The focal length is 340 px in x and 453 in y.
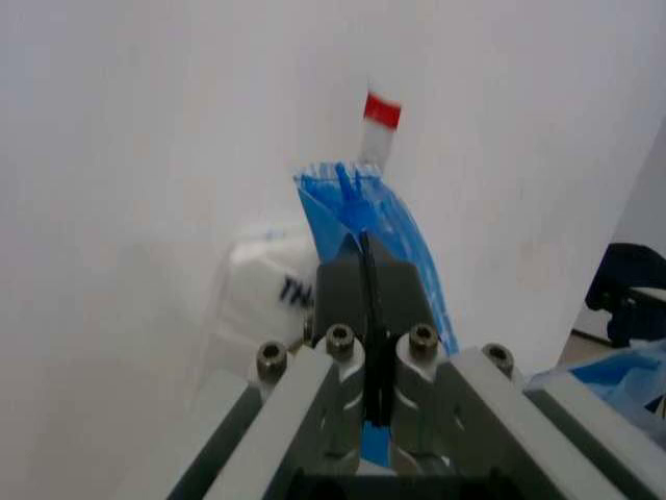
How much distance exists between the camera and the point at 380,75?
1.404 ft

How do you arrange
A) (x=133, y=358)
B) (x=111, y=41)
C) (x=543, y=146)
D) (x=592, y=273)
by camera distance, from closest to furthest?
(x=111, y=41)
(x=133, y=358)
(x=543, y=146)
(x=592, y=273)

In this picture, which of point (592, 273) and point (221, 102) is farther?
point (592, 273)

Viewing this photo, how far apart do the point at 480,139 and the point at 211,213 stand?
1.260 ft

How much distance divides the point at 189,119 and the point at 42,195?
16.3cm

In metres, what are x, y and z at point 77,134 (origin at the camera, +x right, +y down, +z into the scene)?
(-0.266, -0.093, 0.348)

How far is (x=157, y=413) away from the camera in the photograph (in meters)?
0.446

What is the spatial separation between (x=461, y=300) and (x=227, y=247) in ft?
1.237

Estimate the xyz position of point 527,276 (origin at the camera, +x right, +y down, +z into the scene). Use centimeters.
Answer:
(34.3, 3.1, 59.0)

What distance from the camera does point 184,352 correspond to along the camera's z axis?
17.24 inches

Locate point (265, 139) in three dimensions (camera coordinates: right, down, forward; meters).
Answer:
(-0.079, -0.103, 0.406)

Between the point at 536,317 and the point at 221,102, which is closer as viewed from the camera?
the point at 221,102

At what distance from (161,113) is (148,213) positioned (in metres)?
0.086

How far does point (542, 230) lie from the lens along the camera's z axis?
57.4cm

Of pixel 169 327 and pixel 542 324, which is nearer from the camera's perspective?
pixel 169 327

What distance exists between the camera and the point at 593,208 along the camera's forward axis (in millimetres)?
596

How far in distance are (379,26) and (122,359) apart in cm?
44.4

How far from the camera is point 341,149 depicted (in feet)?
1.432

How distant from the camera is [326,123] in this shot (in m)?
0.422

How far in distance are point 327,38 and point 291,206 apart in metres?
0.158

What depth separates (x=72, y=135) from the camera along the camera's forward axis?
0.347 metres

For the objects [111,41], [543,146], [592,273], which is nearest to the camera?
[111,41]

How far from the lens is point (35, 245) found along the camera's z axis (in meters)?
0.360
